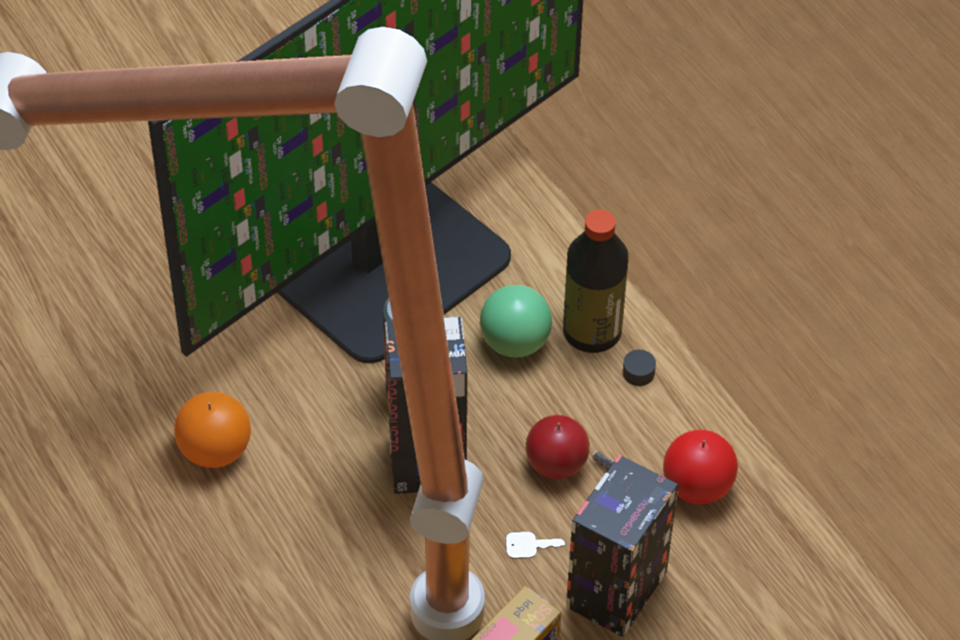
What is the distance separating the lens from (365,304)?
8.425ft

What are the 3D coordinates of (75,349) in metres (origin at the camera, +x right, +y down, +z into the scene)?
(-0.418, 0.030, 2.541)

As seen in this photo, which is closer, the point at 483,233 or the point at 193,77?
the point at 193,77

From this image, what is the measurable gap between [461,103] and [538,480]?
1.284 feet

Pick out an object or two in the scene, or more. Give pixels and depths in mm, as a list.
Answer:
- ball (515, 321): 2485 mm
- bottle (595, 285): 2456 mm

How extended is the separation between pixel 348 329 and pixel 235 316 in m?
0.16

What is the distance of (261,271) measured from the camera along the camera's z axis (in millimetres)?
2416

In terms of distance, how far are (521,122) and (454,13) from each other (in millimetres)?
1399

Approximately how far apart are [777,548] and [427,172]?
20.73 inches

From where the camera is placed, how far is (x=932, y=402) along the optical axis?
11.378 ft

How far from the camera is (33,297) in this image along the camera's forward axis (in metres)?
2.58

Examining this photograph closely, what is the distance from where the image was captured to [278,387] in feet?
8.25

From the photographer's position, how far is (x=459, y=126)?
2.53 m

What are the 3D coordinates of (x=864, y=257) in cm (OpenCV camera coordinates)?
(56.7, -9.2, 362.8)

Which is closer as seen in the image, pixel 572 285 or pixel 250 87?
pixel 250 87

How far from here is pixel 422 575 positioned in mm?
2338

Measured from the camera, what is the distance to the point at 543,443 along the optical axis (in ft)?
7.90
